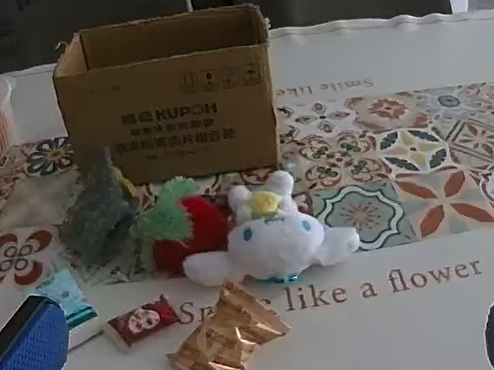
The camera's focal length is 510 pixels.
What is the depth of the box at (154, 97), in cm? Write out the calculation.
Actual size ≈ 22.8 cm
Endpoints: (60, 109), (270, 84)
Apparent size = √((270 − 60)² + (109 − 84)²) = 211 px
Distance = focal length × actual size / apparent size = 510 × 22.8 / 211 = 55.1 cm
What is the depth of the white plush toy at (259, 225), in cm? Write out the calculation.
Actual size ≈ 9.4 cm
Endpoints: (243, 185), (283, 282)
Apparent size = √((283 − 243)² + (282 − 185)²) = 105 px
Distance = focal length × actual size / apparent size = 510 × 9.4 / 105 = 45.7 cm
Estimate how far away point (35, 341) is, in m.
0.094
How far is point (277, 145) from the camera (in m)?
0.578
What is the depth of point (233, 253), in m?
0.434
